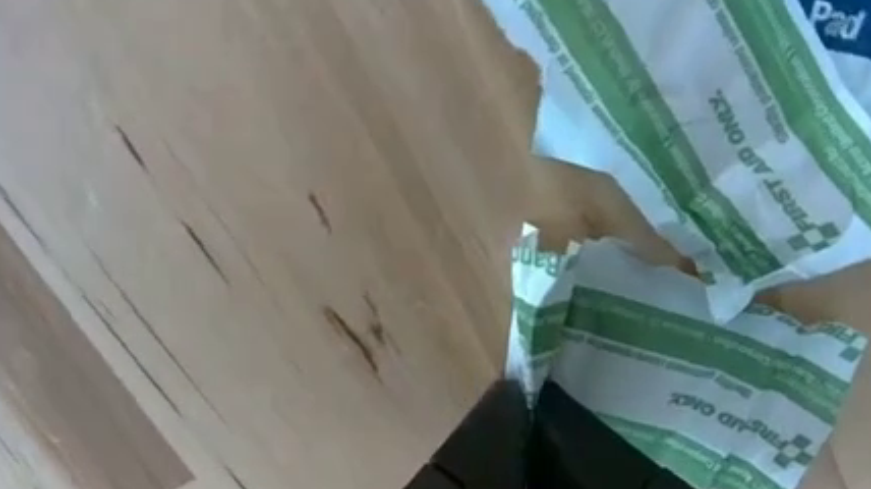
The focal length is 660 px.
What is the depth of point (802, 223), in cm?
9.7
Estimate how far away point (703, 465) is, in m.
0.115
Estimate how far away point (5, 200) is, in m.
0.094
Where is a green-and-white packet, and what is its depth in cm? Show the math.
Pixel: (703, 100)
Edges: (586, 152), (799, 5)
Span in the image = sqrt((799 - 586)^2 + (152 - 5)^2) = 259 px
Actual span ≈ 3.5 cm
Distance from the camera = focal length * actual span / span in the image = 660 * 3.5 / 259 = 8.9 cm
